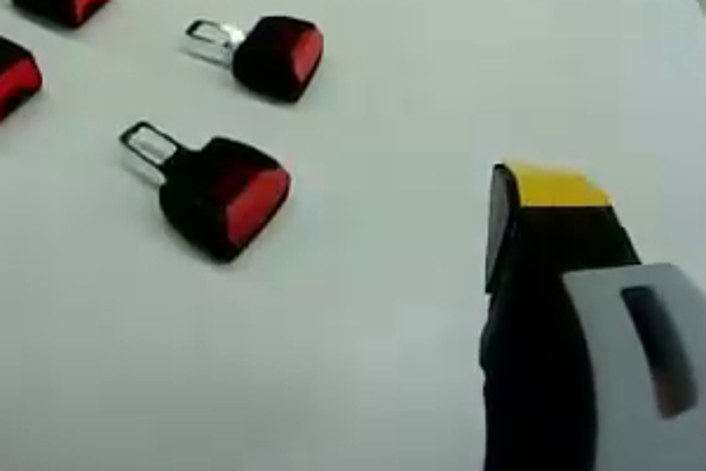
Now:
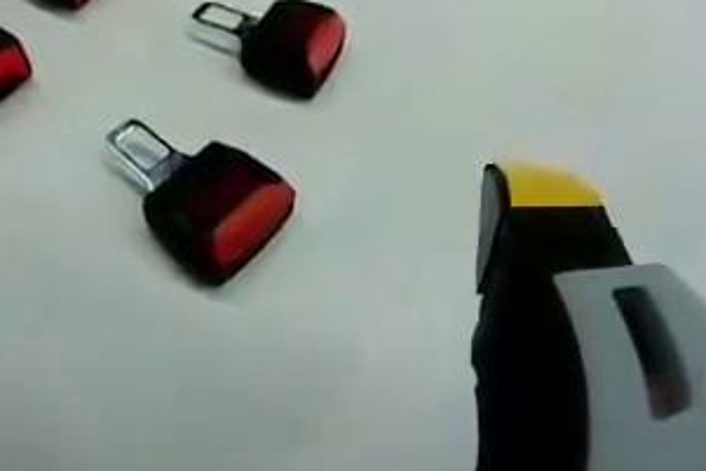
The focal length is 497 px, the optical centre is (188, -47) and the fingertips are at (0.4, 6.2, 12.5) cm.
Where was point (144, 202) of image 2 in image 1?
[159, 192]
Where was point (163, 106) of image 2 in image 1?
[164, 110]
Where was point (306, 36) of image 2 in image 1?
[290, 47]
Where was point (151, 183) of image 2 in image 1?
[163, 176]
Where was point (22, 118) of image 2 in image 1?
[33, 124]
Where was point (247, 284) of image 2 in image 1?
[252, 260]
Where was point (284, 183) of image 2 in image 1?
[281, 169]
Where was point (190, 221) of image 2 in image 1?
[208, 201]
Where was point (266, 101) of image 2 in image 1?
[255, 105]
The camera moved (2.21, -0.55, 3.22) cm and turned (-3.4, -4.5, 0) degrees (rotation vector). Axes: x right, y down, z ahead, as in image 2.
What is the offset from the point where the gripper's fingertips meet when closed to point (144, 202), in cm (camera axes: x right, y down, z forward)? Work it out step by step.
Same point in image 1: (159, 192)
Lens distortion: large, but it mostly cancels out here
Without the rotation = (159, 192) rotated by (3.4, 4.5, 0) degrees = (198, 156)
Shift in x = 198 - 144 = 54 px
Pixels from centre = 198 - 188 = 10 px
Depth = (focal length * move right - pixels from centre * move ahead) / shift = (497 * 2.21 - 10 * 3.22) / 54 = (1098.37 - 32.2) / 54 = 1066.17 / 54 = 19.7 cm
Right of the camera ~ -2.0 cm
Down from the camera ~ 10.9 cm
Offset = (right, down, depth) - fingertips = (-2.0, 10.9, 19.7) - (0.4, 6.2, 12.5) = (-2.4, 4.7, 7.2) cm
Between the fingers? no
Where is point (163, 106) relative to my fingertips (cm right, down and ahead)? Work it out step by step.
Same point in image 1: (164, 110)
Lens distortion: small
Without the rotation = (164, 110) rotated by (3.4, 4.5, 0) degrees = (203, 78)
Shift in x = 203 - 163 = 40 px
Pixels from centre = 203 - 188 = 15 px
Depth = (focal length * move right - pixels from centre * move ahead) / shift = (497 * 2.21 - 15 * 3.22) / 40 = (1098.37 - 48.3) / 40 = 1050.07 / 40 = 26.3 cm
Right of the camera ~ -1.4 cm
Down from the camera ~ 8.4 cm
Offset = (right, down, depth) - fingertips = (-1.4, 8.4, 26.3) - (0.4, 6.2, 12.5) = (-1.8, 2.2, 13.8) cm
Between the fingers? no
